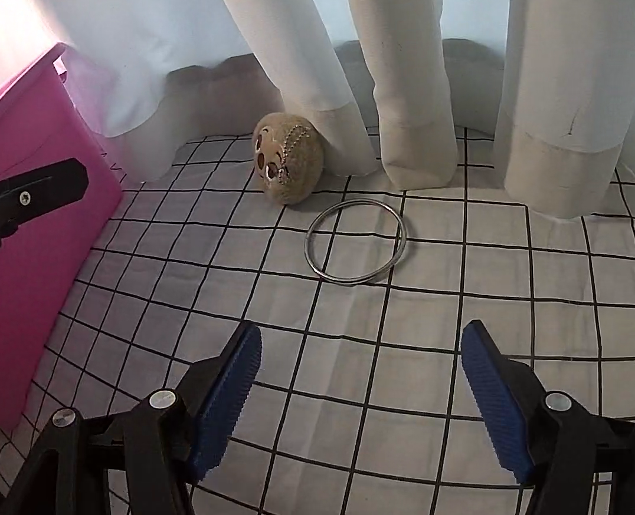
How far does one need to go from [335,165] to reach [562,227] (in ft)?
0.599

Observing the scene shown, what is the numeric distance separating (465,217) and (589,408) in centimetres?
16.0

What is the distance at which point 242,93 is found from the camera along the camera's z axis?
13.06 inches

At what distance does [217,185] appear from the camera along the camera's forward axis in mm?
331

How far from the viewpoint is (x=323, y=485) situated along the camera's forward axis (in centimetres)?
17.5

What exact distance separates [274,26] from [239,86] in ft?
0.486

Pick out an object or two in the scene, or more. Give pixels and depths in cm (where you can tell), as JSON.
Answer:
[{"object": "tan plush keychain", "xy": [289, 163], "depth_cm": 25.5}, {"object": "thin silver bangle", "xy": [355, 241]}, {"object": "black grid", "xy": [478, 313]}, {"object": "pink bin", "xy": [28, 230]}]

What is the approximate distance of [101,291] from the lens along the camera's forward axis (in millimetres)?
297

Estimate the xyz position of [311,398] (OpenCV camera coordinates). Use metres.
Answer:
(-0.005, 0.084, 0.205)

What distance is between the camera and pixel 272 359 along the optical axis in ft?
0.737

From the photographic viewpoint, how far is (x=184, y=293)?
271mm

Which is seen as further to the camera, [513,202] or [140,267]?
[140,267]

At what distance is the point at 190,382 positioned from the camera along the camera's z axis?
0.087 meters

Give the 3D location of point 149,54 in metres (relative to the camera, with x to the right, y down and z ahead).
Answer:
(-0.179, -0.202, 0.300)

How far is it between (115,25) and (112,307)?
0.845 ft

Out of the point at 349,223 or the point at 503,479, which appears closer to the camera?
the point at 503,479

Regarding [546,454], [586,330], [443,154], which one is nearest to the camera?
[546,454]

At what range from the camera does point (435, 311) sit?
0.217 meters
